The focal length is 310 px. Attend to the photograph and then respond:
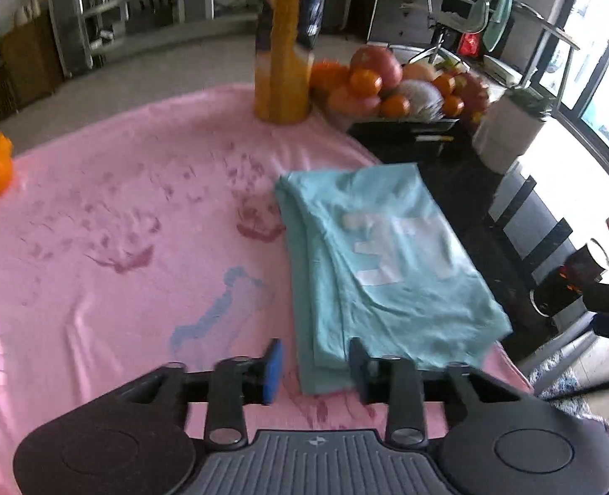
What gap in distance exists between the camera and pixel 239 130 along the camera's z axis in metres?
0.443

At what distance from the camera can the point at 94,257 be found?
299 mm

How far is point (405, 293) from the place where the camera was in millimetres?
286

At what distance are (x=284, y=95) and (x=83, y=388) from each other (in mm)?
438

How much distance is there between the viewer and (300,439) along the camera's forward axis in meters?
0.057

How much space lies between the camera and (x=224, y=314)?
0.274m

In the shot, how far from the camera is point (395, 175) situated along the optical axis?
0.384 metres

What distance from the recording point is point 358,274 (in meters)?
0.294

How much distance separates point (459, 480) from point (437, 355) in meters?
0.235

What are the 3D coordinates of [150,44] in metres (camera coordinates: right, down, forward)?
(-1.083, -1.440, 1.649)

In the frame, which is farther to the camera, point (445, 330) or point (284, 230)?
point (284, 230)

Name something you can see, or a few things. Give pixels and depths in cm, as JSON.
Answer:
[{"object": "white plant pot", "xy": [512, 132], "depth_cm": 38.3}, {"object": "pink blanket", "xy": [128, 236], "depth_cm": 31.8}, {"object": "dark table", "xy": [462, 165], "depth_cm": 45.0}, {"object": "light-blue shirt", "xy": [383, 261], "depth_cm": 30.5}, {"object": "orange juice bottle", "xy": [280, 61], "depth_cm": 36.7}]

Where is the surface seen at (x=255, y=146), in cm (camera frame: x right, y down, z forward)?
(-6.9, -14.3, 42.2)

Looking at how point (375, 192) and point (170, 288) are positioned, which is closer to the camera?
point (170, 288)

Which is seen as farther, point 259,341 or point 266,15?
point 266,15

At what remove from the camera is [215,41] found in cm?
174.1

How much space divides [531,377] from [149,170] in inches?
21.34

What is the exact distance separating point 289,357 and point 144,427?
0.688ft
